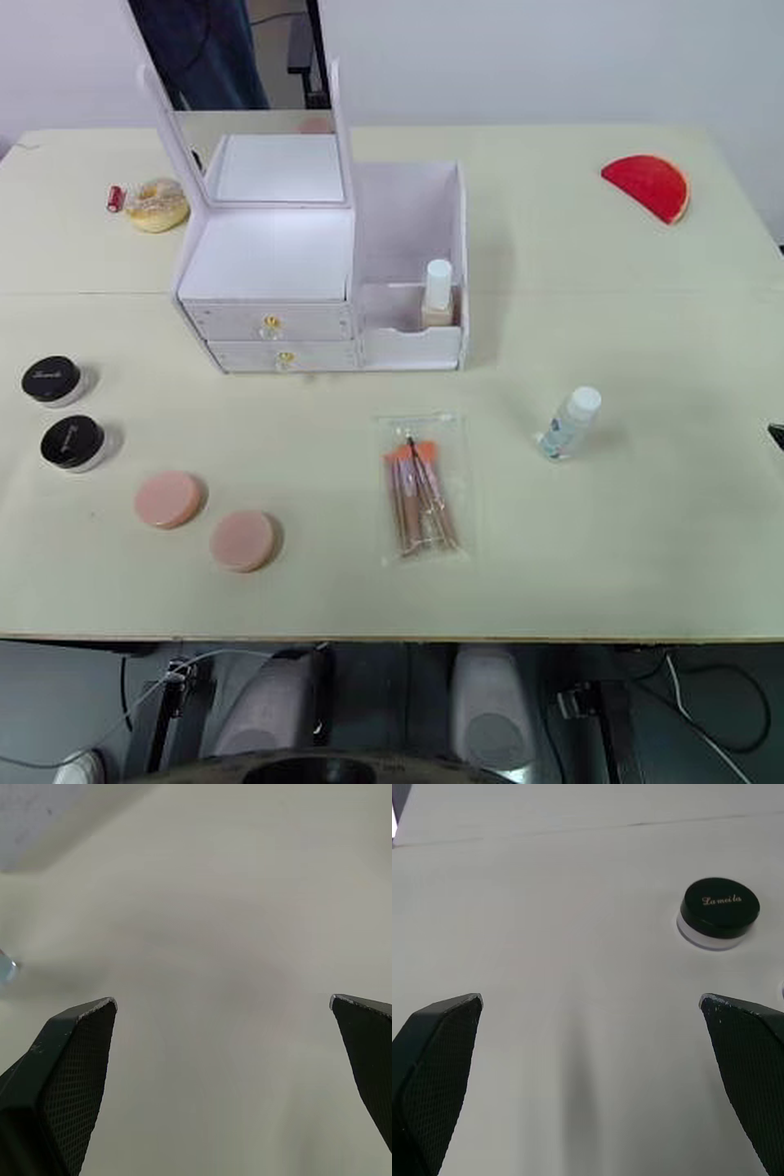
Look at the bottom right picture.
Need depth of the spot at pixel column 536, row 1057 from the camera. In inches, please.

7.7 inches

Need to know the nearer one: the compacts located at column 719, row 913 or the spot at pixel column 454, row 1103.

the spot at pixel column 454, row 1103

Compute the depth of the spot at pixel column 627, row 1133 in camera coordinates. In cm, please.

16.8 centimeters

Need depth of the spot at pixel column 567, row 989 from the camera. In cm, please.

22.3 centimeters

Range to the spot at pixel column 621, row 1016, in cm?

21.0 centimeters

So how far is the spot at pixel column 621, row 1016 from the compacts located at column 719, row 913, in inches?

4.0 inches

